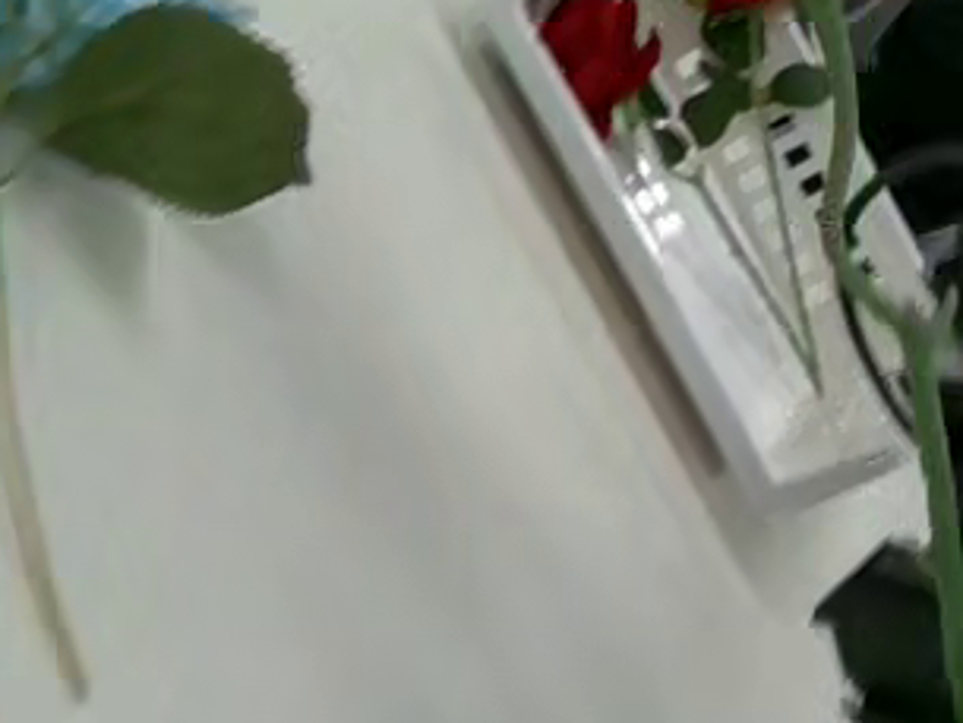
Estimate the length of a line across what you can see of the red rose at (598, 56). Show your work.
Actual size ≈ 5.1 cm
Endpoints: (566, 78), (637, 31)
Size in the image = √((637 − 566)² + (78 − 31)²) = 85 px
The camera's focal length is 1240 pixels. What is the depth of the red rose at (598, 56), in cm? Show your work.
Distance = focal length × actual size ÷ size in the image = 1240 × 5.1 ÷ 85 = 74.4 cm
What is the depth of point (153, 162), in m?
0.446
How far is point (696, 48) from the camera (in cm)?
79.9
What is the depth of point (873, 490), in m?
0.957
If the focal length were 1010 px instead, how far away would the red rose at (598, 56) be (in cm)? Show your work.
Distance = focal length × actual size ÷ size in the image = 1010 × 5.1 ÷ 85 = 60.6 cm
